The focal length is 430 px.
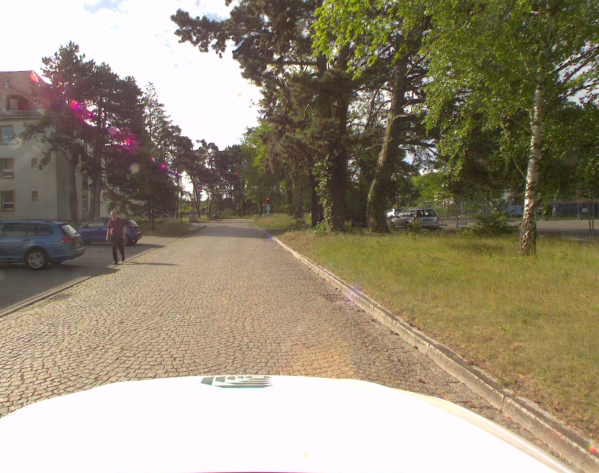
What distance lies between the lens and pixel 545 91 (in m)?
10.5

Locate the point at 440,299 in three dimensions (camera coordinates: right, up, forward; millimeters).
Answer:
(1927, -874, 6547)

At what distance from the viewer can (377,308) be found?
689 cm

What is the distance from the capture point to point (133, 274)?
417 inches

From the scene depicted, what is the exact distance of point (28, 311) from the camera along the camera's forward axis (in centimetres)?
677

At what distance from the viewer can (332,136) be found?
1657 cm

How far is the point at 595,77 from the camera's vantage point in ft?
23.4

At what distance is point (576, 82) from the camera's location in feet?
23.9

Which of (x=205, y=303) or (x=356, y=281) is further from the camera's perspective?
(x=356, y=281)

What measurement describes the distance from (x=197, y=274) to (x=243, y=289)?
2445 mm

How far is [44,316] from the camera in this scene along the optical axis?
6234 mm

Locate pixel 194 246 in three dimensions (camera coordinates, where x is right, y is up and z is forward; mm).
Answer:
(-4982, -473, 19373)

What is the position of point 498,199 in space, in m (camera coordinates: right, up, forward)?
(8.49, 1.63, 20.44)

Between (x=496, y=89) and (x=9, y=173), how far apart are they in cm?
5033

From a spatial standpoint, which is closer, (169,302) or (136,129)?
(169,302)

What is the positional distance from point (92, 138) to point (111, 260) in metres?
26.7

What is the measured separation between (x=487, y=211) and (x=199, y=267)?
14232mm

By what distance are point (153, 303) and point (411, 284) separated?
4340mm

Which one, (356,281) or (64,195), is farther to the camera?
(64,195)

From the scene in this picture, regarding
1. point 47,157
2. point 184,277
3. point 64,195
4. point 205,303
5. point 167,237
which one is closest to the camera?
point 205,303

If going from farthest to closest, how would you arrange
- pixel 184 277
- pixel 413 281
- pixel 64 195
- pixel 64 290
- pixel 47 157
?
pixel 64 195 → pixel 47 157 → pixel 184 277 → pixel 64 290 → pixel 413 281

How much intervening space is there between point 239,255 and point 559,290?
32.5ft

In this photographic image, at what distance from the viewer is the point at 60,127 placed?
35.9 m
